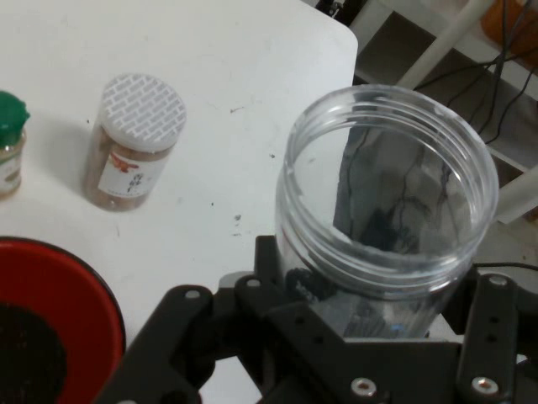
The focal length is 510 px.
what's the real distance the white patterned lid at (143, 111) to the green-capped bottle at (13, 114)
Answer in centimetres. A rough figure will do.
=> Close to 9cm.
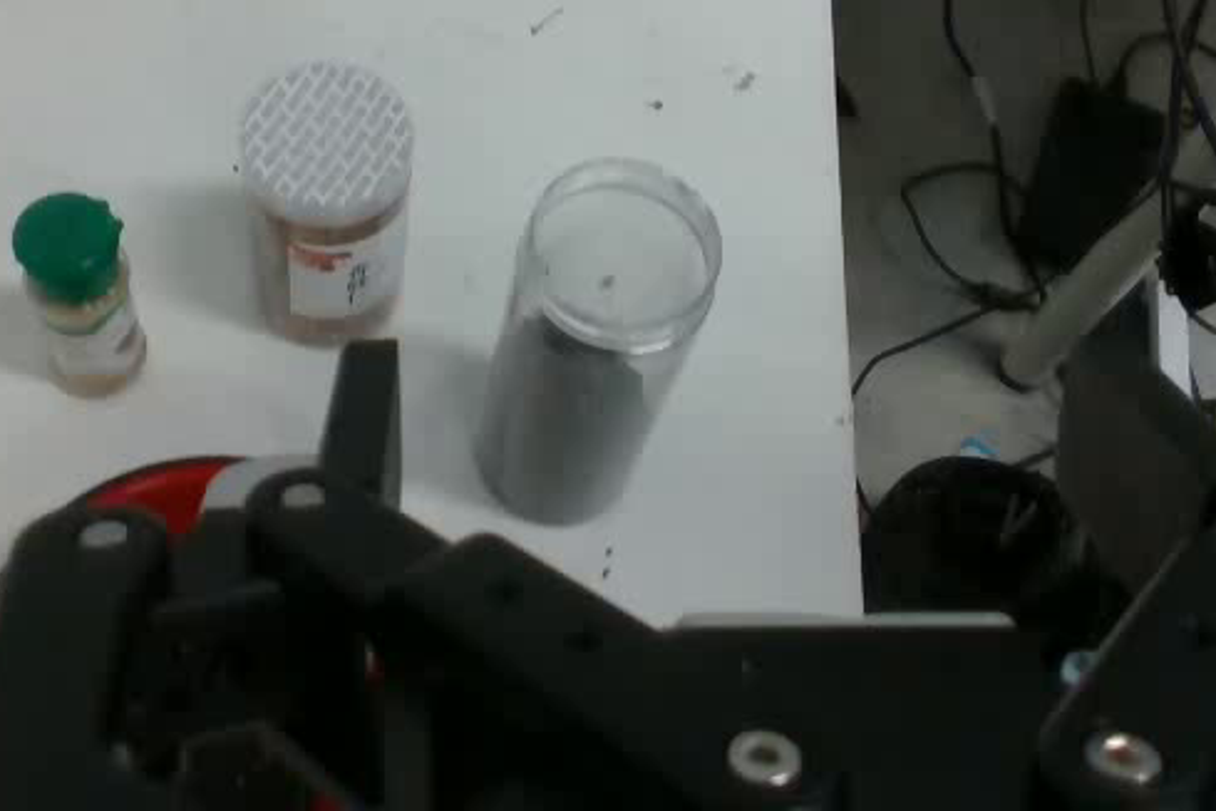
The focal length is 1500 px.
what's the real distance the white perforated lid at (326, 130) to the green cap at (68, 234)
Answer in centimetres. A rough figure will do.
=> Close to 10cm.
